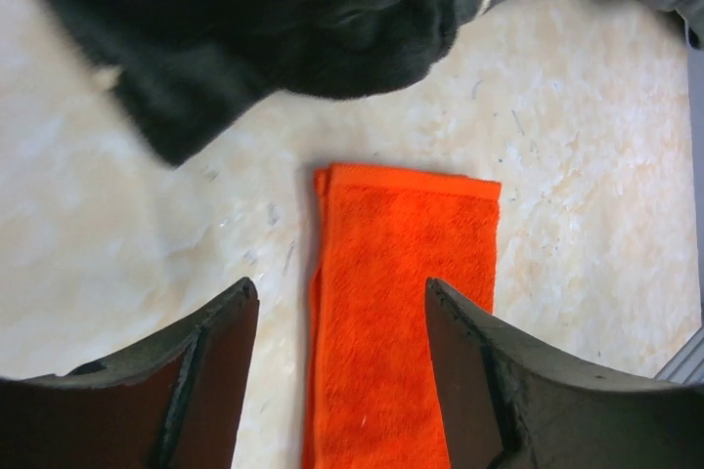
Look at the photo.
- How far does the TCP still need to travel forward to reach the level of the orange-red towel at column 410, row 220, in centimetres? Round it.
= 9
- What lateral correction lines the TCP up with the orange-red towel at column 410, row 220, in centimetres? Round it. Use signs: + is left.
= -4
